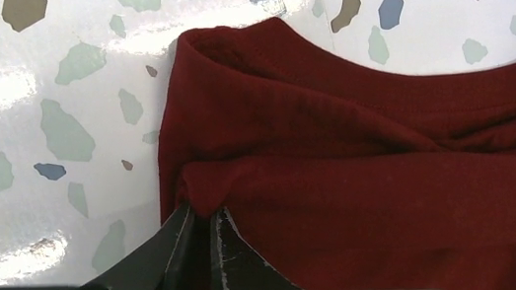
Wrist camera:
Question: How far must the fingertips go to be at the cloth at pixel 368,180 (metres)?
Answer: 0.069 m, roughly.

